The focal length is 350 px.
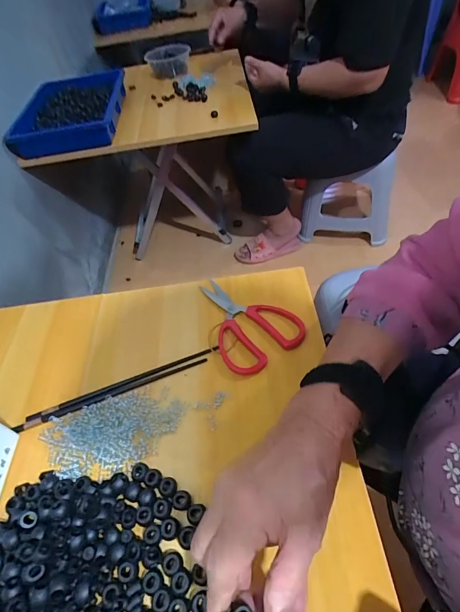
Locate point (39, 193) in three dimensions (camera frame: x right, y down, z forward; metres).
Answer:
(-0.513, -0.305, 0.951)

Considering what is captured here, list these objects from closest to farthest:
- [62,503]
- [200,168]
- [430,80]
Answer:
[62,503], [200,168], [430,80]

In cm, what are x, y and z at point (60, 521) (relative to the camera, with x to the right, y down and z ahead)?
(-15.3, 19.6, 31.3)

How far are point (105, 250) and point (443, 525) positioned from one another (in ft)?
4.469

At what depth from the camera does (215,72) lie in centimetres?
113.1

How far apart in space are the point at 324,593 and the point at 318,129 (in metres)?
0.990

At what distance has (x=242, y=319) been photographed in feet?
1.490

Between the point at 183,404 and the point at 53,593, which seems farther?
the point at 183,404

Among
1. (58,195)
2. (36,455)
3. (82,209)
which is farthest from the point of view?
(82,209)

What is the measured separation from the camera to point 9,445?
0.375 m

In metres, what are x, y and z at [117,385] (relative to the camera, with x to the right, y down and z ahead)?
(-0.135, 0.095, 0.414)

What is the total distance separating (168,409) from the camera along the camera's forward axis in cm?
38.8

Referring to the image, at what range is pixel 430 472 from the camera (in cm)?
30.7

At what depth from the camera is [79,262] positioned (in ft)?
3.655

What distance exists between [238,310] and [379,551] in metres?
0.290

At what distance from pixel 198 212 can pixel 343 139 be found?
1.751 ft

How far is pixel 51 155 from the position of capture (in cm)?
87.7

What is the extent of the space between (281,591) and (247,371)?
8.23 inches

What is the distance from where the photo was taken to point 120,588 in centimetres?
28.4

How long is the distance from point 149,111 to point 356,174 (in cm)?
63.8

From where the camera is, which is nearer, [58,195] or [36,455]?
[36,455]

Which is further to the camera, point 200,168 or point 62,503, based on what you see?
point 200,168

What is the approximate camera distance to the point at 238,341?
0.437m
